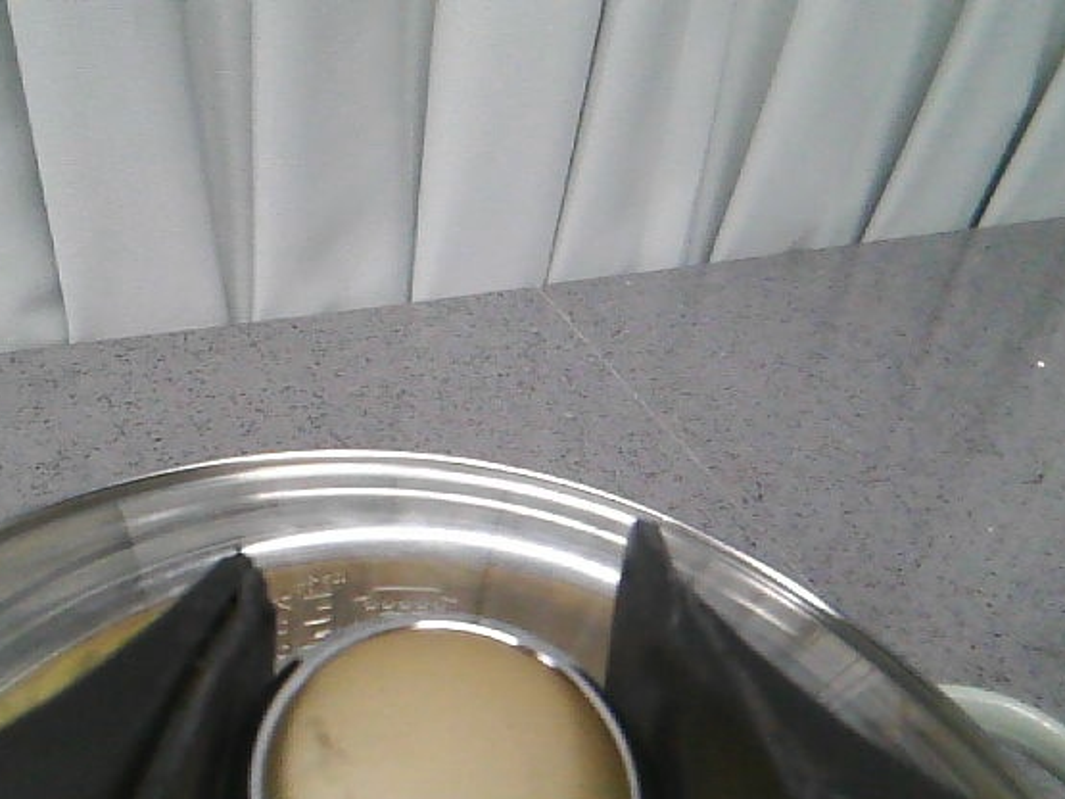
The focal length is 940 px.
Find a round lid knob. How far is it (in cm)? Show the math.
Position in the image: (432, 757)
Opposite edges: (253, 775), (631, 766)
Apparent size = √((631 − 253)² + (775 − 766)²) = 378 px
True size ≈ 3.9 cm
Distance = focal length × true size / apparent size = 940 × 3.9 / 378 = 9.7 cm
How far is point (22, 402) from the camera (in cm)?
45.2
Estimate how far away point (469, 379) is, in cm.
50.6
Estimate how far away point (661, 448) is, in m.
0.47
